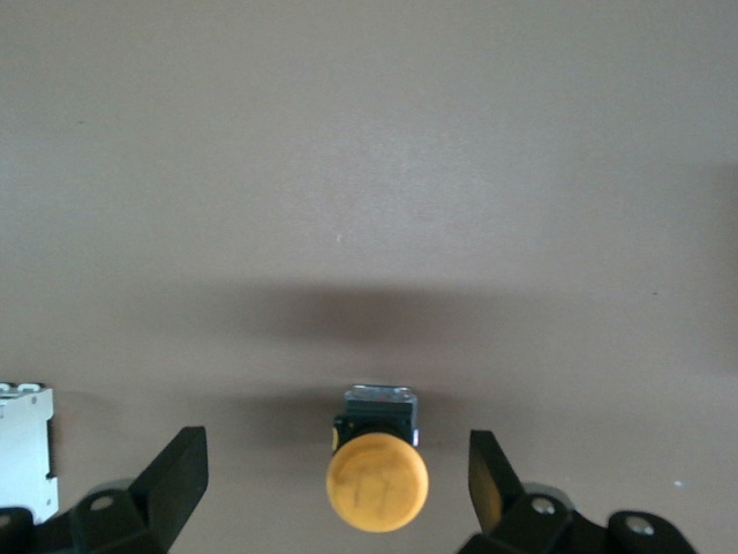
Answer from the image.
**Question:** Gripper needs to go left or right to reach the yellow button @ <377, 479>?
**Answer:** Right.

